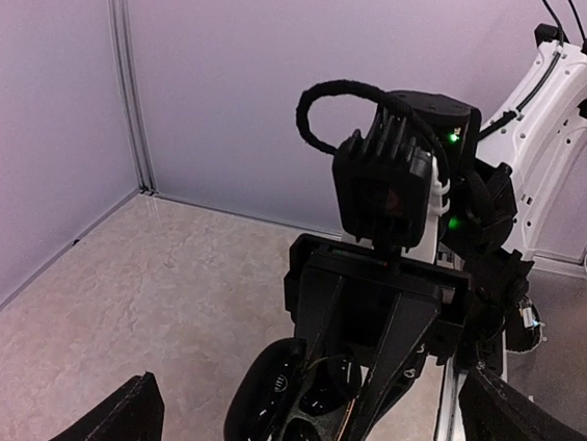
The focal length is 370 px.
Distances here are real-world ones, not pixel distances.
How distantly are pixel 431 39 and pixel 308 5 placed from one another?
0.212m

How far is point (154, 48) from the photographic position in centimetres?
68.8

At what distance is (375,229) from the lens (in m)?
0.149

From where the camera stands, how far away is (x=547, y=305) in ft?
1.636

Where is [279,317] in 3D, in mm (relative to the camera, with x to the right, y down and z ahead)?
(-20, 140, 519)

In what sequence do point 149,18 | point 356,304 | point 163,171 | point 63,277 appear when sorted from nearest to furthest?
point 356,304 → point 63,277 → point 149,18 → point 163,171

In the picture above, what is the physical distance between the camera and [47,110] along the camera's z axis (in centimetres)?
57.1

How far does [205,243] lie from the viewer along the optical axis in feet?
2.177

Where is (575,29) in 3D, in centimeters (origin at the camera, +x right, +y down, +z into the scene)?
(43.7, -29.8, 39.8)

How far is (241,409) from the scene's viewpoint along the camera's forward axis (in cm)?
11.8

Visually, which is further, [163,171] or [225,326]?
[163,171]

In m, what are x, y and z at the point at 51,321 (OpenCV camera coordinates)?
(-0.395, 0.165, 0.495)

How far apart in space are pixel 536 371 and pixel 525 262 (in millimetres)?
172

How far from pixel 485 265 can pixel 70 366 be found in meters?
0.573

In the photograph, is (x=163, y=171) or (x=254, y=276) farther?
(x=163, y=171)

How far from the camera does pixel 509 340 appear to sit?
45.4 cm

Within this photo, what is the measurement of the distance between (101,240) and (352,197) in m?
0.676

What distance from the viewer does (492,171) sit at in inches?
10.53

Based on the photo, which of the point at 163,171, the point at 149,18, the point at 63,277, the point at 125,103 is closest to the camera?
the point at 63,277

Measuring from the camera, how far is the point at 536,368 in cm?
40.5

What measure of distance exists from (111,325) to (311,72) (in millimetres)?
530

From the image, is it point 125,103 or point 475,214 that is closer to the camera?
point 475,214

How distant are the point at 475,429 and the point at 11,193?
73.4cm
